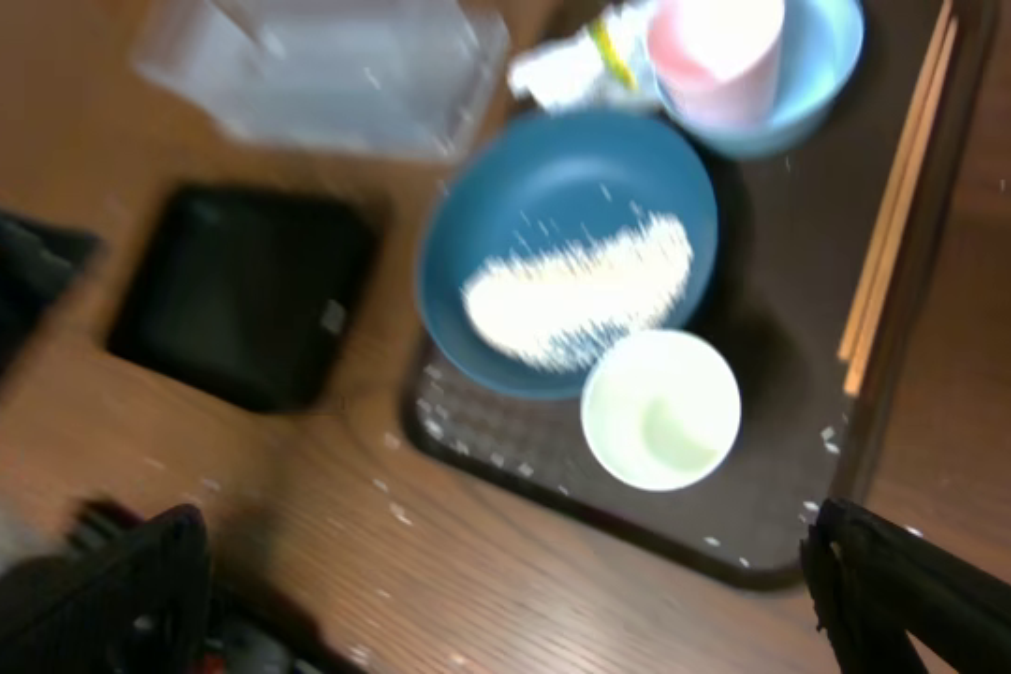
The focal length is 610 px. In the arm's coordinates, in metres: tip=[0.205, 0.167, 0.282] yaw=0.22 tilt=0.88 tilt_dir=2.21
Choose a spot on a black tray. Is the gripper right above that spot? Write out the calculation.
Black tray: at (725, 525)
Spot straight below the gripper: (724, 559)
Offset right in the picture: about 0.002 m
Offset up in the picture: about 0.018 m
Picture right, in the arm's axes = (cos(yaw), sin(yaw)) = (cos(0.22), sin(0.22)) = (0.976, 0.218)
Picture up, in the arm's axes = (-sin(yaw), cos(yaw)) = (-0.218, 0.976)
Move = offset right * picture right + offset up * picture up = 0.002 * (0.976, 0.218) + 0.018 * (-0.218, 0.976) = (-0.002, 0.018) m
Goal = tip + move = (0.205, 0.167) + (-0.002, 0.018) = (0.203, 0.185) m
Distance to move = sqrt((-0.002)^2 + 0.018^2) = 0.018 m
Lined up (within 0.02 m)? 0.018 < 0.02, so yes
